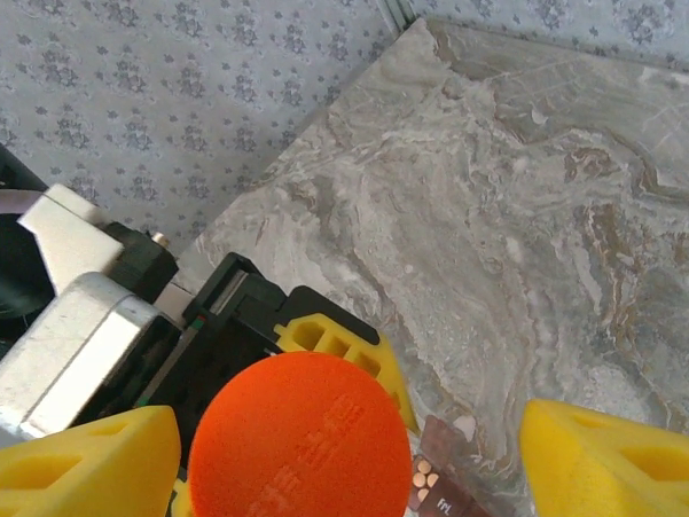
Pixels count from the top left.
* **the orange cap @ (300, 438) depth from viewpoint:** 10 centimetres
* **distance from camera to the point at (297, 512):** 9 centimetres
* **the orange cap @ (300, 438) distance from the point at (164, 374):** 9 centimetres
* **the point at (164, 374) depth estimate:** 17 centimetres
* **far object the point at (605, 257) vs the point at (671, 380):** the point at (605, 257)
